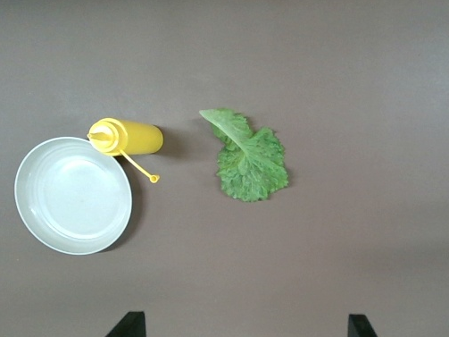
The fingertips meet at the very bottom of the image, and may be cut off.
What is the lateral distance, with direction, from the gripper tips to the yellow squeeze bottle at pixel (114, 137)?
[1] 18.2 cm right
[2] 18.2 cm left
2
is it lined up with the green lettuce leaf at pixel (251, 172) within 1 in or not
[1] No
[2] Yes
1
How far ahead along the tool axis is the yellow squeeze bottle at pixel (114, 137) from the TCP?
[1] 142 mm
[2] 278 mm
2
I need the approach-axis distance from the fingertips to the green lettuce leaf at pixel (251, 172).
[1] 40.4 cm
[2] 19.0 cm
1
